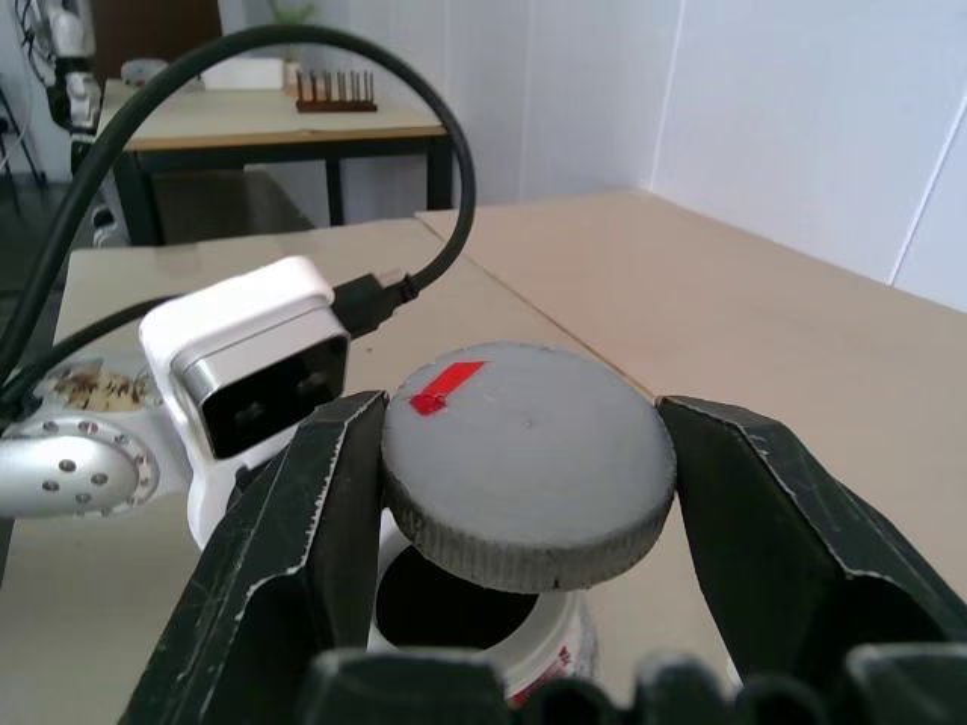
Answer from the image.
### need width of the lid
Around 4.4 cm

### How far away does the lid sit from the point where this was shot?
Around 9.3 cm

